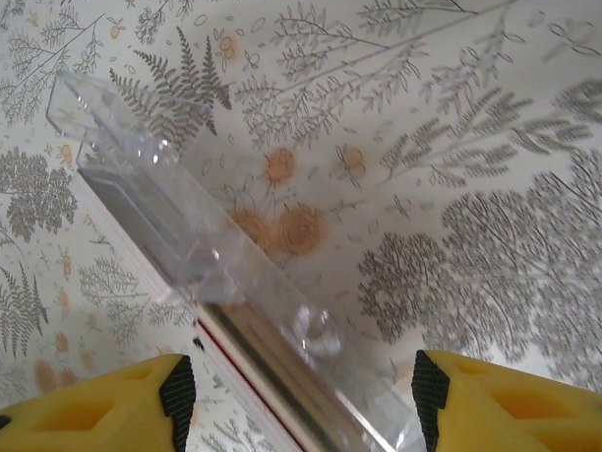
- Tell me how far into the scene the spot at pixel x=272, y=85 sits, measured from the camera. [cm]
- approx. 22.1 centimetres
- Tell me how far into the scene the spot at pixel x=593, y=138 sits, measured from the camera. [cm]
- approx. 15.4 centimetres
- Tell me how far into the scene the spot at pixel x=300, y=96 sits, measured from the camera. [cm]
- approx. 21.4 centimetres
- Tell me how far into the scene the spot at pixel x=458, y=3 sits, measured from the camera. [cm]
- approx. 17.2 centimetres
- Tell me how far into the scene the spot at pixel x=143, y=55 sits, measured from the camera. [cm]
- approx. 26.7 centimetres
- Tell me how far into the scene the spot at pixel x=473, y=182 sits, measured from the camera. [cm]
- approx. 17.7 centimetres
